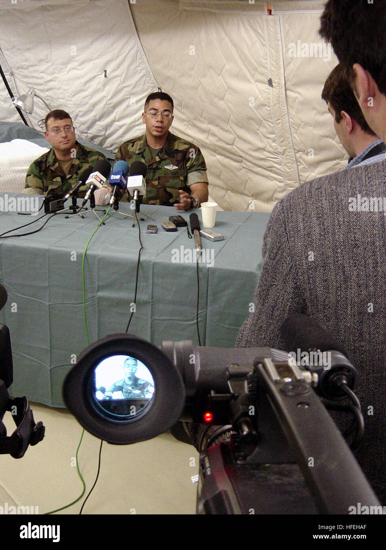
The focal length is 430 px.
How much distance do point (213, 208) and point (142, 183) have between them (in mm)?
302

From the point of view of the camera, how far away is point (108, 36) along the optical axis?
130 inches

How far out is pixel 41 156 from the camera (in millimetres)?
2602

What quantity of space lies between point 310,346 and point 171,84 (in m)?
3.16

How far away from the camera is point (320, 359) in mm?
396

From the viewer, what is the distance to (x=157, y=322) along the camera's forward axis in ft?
4.86

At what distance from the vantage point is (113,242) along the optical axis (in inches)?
60.4

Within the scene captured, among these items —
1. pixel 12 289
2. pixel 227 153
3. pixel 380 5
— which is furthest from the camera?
pixel 227 153

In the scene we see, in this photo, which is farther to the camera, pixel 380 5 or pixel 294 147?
pixel 294 147

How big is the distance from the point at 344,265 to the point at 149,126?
2241 mm

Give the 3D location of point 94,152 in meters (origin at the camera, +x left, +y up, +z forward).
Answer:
(0.63, 0.78, 2.73)

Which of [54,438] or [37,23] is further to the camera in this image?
[37,23]

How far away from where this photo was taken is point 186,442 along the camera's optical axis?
1.60m

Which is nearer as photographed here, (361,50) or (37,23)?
(361,50)

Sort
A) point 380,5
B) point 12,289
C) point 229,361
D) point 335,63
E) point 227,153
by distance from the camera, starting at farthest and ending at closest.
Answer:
point 227,153 → point 335,63 → point 12,289 → point 380,5 → point 229,361

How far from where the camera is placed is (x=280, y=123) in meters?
2.65

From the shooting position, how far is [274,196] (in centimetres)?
297

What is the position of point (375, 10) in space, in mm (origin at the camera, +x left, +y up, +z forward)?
(-230, 334, 542)

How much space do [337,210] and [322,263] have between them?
0.07m

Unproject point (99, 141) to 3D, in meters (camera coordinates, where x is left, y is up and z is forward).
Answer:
(0.83, 1.18, 3.80)

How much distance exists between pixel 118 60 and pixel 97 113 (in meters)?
0.48

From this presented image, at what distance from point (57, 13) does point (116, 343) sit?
3866 mm

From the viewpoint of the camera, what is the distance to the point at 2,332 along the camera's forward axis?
51cm
